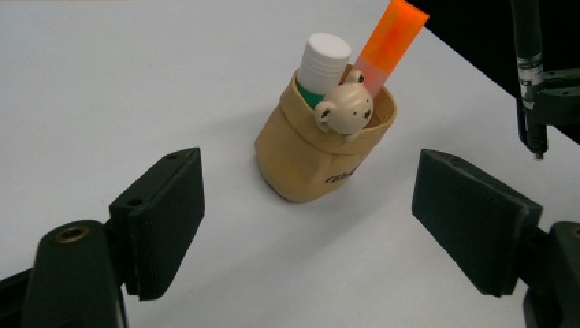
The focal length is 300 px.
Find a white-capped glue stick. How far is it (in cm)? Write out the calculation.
Location: (322, 62)
Opposite edges: (306, 100), (335, 35)
Apparent size = sqrt((335 - 306)^2 + (100 - 35)^2) = 71 px
Physical size: about 4.0 cm
Depth = focal length * physical size / apparent size = 300 * 4.0 / 71 = 16.9 cm
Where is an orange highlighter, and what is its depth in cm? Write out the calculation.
Location: (391, 41)
Opposite edges: (370, 37), (402, 57)
Apparent size = sqrt((402 - 370)^2 + (57 - 37)^2) = 38 px
Physical size: about 2.4 cm
Depth = focal length * physical size / apparent size = 300 * 2.4 / 38 = 18.9 cm
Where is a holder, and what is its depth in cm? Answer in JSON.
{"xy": [308, 160], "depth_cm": 18.9}
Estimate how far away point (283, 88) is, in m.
0.303
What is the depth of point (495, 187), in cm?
7.5
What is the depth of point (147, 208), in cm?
6.7
